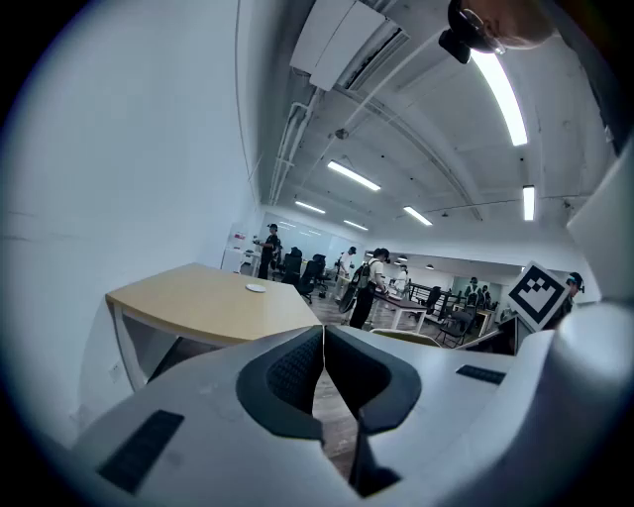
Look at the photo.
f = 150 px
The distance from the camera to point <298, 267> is 297 centimeters.
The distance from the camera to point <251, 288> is 98 centimeters.
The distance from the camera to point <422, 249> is 437 centimeters.
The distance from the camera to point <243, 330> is 51 centimeters.
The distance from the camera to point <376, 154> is 274 centimeters.
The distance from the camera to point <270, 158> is 326 centimeters.
